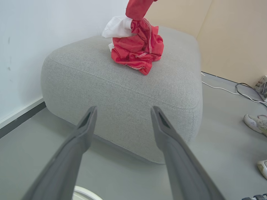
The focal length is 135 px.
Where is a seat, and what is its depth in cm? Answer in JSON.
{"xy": [125, 91], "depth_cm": 38.3}
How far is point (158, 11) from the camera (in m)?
1.24
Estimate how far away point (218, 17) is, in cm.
112.2
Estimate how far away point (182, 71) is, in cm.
46.0
